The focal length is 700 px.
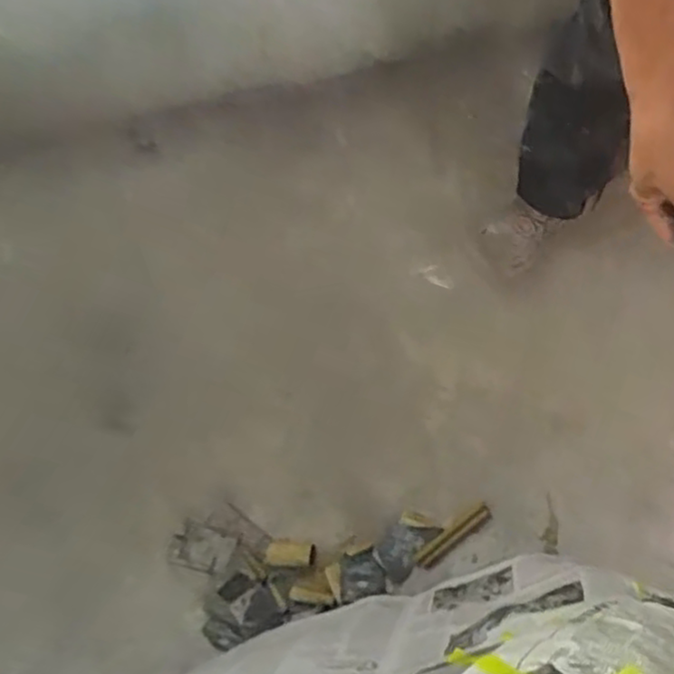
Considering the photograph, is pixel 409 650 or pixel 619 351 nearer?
pixel 409 650

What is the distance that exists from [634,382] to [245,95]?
0.85 meters

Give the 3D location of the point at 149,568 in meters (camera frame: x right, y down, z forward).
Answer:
(-0.290, 0.391, 1.325)

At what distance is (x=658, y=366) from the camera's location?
1133 mm

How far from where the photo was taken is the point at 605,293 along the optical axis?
1.18 meters

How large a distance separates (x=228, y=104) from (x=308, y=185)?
0.19 m

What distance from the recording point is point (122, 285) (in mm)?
1264

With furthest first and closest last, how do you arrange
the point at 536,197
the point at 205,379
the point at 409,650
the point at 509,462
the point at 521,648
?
the point at 205,379
the point at 509,462
the point at 536,197
the point at 409,650
the point at 521,648

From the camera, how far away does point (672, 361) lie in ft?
3.69

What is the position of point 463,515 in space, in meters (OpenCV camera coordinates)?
(0.217, 0.294, 1.146)

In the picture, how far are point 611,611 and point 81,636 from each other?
3.066ft

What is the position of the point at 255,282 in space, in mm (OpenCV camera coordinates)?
(-128, -102, 1353)

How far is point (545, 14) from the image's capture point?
109.1 centimetres

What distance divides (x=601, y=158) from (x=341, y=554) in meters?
0.75

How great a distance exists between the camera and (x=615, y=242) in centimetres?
118.3

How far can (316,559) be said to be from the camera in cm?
118.7

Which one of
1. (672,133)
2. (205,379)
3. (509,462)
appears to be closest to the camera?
(672,133)

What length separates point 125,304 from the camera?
127.3 cm

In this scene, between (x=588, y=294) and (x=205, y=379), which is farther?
(x=205, y=379)

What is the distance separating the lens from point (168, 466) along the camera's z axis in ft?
4.32

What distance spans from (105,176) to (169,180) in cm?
10.2

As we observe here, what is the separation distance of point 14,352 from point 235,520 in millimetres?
420

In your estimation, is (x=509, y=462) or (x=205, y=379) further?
(x=205, y=379)
